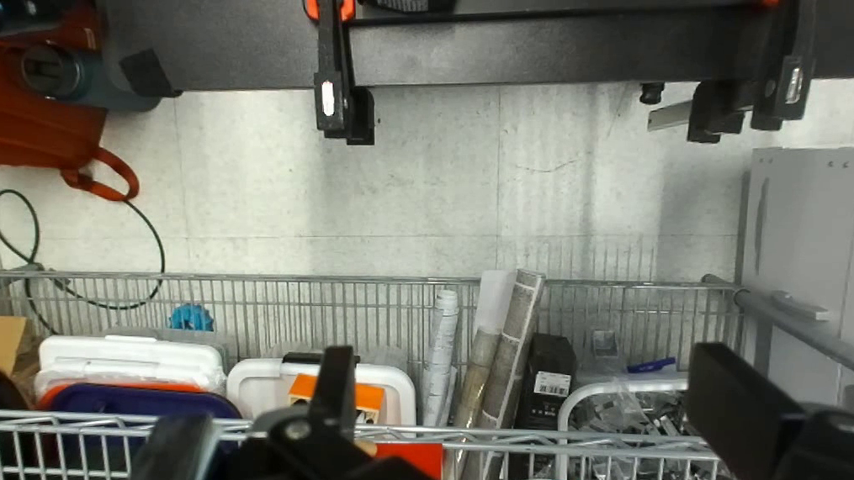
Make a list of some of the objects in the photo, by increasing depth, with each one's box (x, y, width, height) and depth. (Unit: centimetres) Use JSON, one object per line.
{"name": "black clamp", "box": [649, 0, 168, 143], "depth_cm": 33.2}
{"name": "black clamp", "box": [314, 0, 60, 145], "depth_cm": 36.9}
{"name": "blue plastic object", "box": [50, 383, 191, 69], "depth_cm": 92.4}
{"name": "white plastic container", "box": [227, 358, 189, 67], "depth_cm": 93.4}
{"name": "white plastic container", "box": [34, 335, 191, 63], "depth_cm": 96.1}
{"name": "blue plastic object", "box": [170, 304, 45, 28], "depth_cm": 120.4}

